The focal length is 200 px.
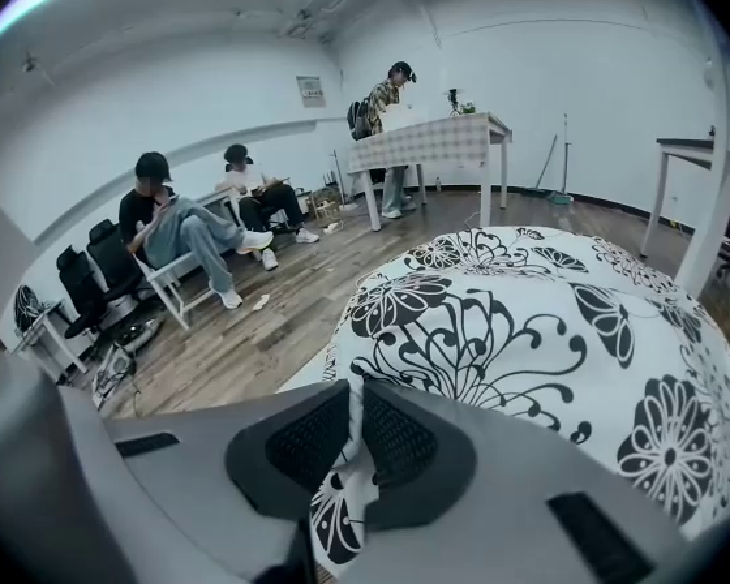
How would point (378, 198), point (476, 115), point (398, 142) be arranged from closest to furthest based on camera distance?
point (476, 115) → point (398, 142) → point (378, 198)

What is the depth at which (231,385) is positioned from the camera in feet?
2.212

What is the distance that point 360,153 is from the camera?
4.224 feet

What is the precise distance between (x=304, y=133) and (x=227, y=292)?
2.743 meters

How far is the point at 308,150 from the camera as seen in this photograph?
254.1 centimetres

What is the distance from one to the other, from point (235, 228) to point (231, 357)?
31.32 inches

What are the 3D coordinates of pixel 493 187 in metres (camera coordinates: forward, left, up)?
(2.162, -1.748, 1.393)

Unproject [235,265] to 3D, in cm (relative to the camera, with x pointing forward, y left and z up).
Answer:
(190.3, 143.6, 28.4)

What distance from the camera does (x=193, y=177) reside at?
1620 millimetres

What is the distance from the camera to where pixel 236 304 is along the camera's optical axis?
1.162 m

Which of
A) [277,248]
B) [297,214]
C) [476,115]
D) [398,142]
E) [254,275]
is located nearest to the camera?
[476,115]

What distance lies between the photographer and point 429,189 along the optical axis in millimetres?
2788

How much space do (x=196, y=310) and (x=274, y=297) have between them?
2.535 feet

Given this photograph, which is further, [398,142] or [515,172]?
[515,172]

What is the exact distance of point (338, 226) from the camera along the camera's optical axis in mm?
2127

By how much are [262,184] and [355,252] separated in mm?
1424

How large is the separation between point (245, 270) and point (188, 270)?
3.593 feet

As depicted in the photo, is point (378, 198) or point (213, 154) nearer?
point (213, 154)

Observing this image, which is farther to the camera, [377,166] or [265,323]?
[377,166]

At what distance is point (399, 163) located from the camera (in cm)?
115.2

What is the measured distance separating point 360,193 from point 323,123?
1449mm

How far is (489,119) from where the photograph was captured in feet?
2.318

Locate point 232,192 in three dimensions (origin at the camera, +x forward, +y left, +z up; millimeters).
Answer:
(1373, 1153, 860)
